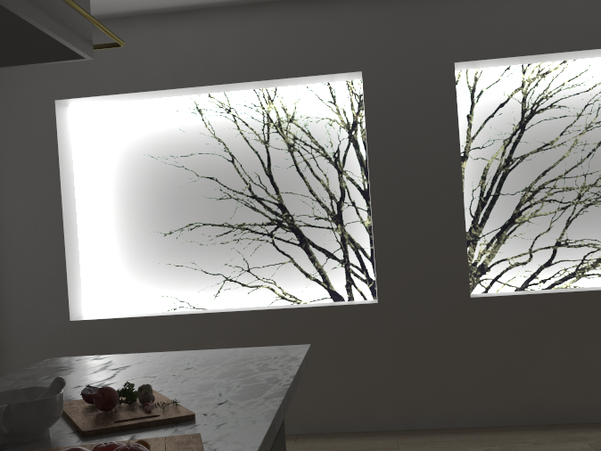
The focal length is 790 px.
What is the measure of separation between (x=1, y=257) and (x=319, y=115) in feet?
6.67

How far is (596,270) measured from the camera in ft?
15.1

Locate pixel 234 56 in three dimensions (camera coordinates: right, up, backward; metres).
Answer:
(-0.36, 0.93, -4.38)

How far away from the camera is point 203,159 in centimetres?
480

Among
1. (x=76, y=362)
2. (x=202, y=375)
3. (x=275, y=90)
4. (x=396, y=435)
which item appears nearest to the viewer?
(x=202, y=375)

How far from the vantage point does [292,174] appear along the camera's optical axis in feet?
15.6

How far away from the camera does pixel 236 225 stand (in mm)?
4777

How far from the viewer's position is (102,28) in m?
1.62

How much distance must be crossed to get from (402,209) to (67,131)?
6.58 ft

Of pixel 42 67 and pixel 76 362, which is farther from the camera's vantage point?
pixel 42 67

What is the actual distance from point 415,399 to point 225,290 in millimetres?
1310

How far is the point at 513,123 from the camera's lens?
466cm

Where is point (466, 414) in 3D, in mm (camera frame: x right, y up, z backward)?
(888, -1014, -4252)

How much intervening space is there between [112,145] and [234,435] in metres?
3.72

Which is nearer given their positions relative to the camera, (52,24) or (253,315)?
(52,24)

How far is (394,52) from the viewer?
170 inches

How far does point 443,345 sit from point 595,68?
183 centimetres

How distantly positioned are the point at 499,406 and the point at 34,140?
9.74ft

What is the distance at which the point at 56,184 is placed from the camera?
4451mm

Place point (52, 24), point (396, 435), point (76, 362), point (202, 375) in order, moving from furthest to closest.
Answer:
point (396, 435)
point (76, 362)
point (202, 375)
point (52, 24)

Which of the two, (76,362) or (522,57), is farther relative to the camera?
(522,57)

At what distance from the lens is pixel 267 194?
4765 mm

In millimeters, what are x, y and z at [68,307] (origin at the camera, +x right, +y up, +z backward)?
(-1321, -469, -4436)
